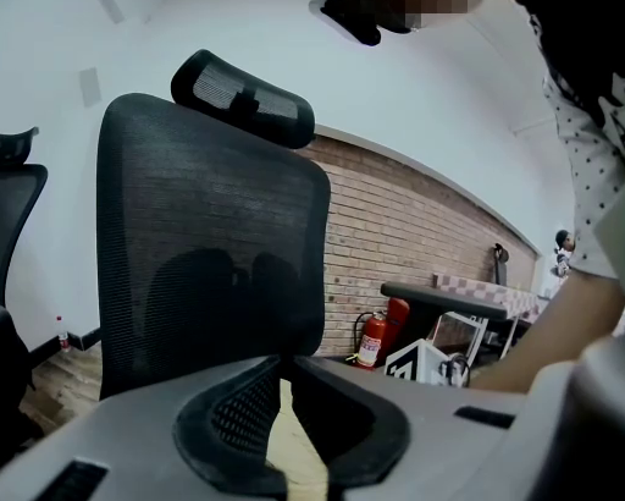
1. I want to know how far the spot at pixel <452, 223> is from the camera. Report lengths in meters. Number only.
1.40
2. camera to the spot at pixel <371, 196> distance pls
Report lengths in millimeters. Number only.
1174
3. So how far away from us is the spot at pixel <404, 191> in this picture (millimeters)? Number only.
1246
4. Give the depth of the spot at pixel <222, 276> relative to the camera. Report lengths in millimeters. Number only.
279
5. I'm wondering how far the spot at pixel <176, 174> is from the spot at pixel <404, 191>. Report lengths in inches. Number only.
53
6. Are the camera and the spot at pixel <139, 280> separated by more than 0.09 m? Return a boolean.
true
